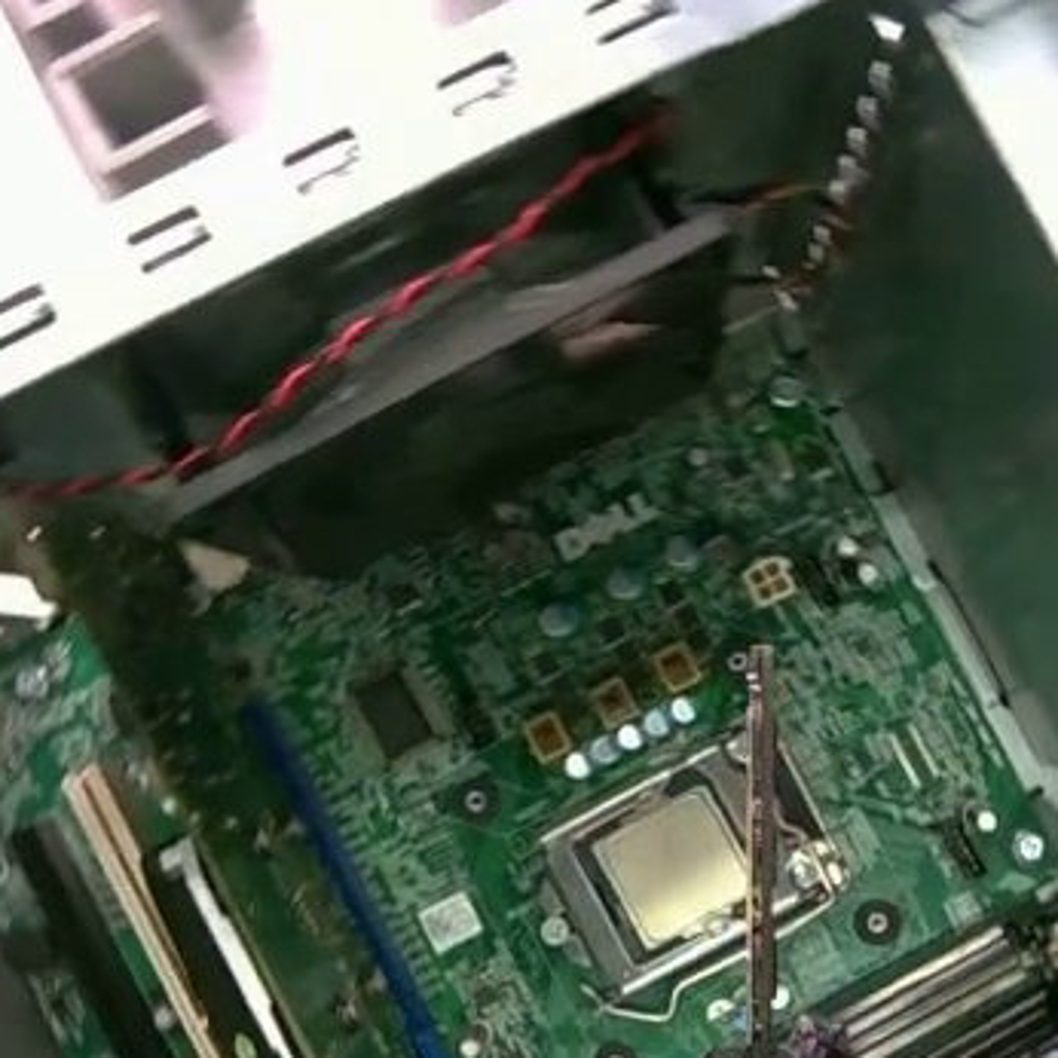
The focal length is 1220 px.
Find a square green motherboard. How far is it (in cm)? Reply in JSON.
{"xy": [362, 869], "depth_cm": 30.4}
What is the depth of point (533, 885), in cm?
30.5
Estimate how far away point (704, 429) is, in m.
0.313
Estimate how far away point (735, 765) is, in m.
0.303
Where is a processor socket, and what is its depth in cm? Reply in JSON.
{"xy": [652, 866], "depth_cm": 30.1}
